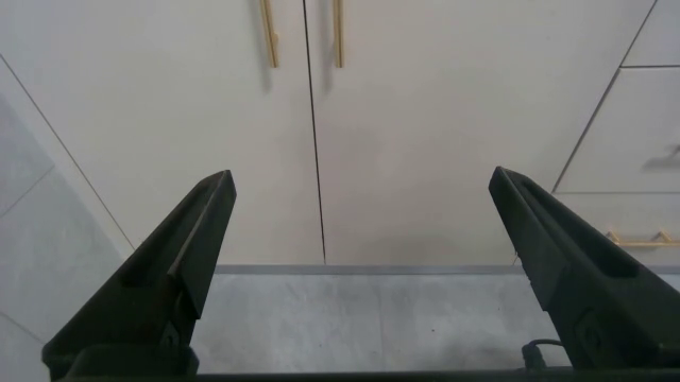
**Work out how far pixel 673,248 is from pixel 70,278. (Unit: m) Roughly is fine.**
About 1.13 m.

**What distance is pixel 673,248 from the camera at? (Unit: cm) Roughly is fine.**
About 68 cm.

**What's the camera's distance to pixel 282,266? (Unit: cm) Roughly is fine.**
About 82 cm.

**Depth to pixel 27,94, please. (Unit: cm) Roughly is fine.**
About 47 cm.

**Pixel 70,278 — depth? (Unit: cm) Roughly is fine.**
About 59 cm.

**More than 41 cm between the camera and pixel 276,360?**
Yep.

